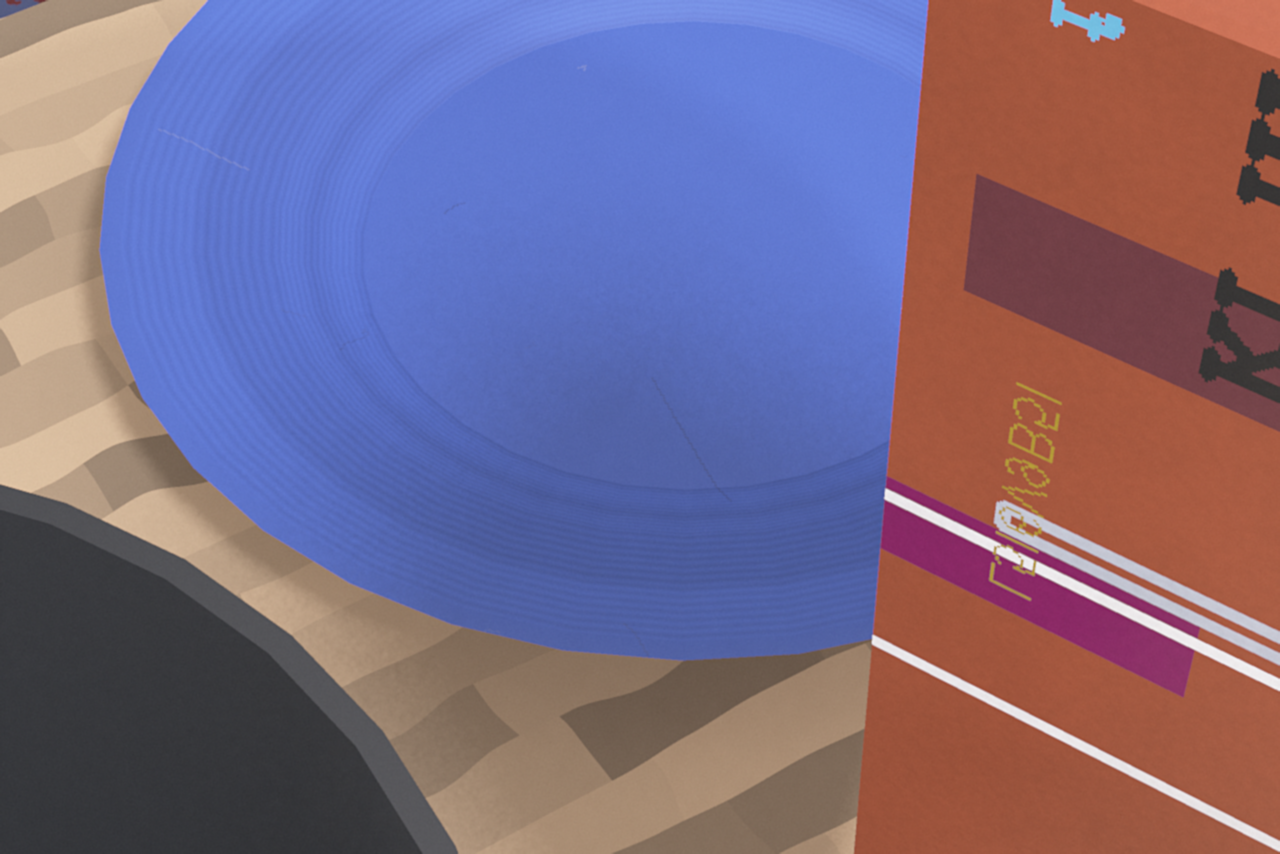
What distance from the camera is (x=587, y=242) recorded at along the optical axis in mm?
433

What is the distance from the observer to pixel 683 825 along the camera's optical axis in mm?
368

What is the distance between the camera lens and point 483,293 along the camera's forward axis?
42.6 centimetres

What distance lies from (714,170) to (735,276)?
0.024 meters

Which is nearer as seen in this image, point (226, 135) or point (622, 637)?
point (622, 637)

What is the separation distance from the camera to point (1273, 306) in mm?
179

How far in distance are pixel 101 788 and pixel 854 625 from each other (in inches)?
4.15

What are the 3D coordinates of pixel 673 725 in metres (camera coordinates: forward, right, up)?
(0.378, 0.005, -0.041)

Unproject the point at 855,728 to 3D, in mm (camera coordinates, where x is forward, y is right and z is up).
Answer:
(378, 29, -41)

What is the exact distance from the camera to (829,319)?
42.1 centimetres

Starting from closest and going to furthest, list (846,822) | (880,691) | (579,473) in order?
(880,691)
(846,822)
(579,473)

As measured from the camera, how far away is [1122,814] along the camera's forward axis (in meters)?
0.228

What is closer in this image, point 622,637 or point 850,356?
point 622,637

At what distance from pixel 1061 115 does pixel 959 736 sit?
0.072 meters

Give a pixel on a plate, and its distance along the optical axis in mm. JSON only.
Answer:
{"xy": [536, 302], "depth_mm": 425}

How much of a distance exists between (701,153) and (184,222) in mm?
83

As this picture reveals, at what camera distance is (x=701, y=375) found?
1.360 feet

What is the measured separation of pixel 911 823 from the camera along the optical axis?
0.812 feet
